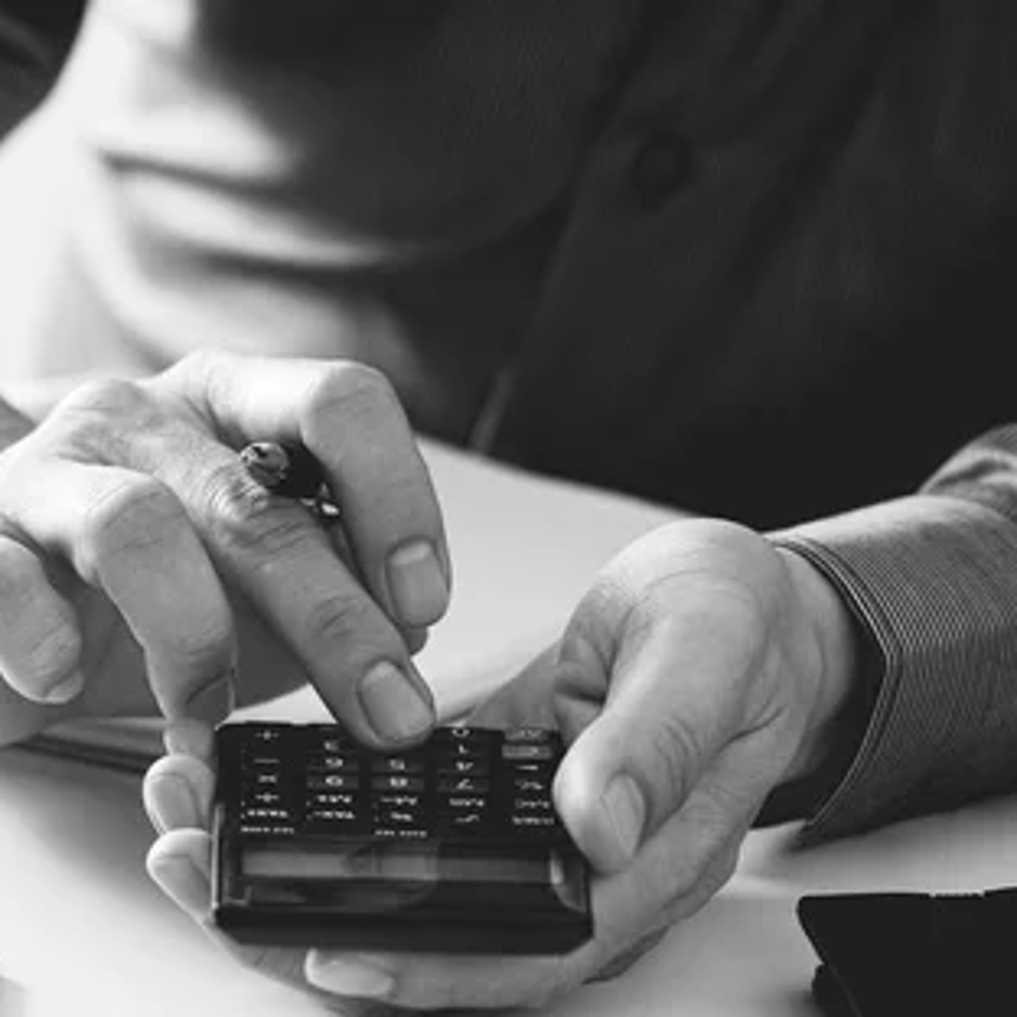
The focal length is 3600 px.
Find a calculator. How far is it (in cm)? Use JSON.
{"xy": [396, 842], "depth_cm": 76.6}
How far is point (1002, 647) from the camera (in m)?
0.898
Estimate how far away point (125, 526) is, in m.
0.817
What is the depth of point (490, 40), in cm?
115.7
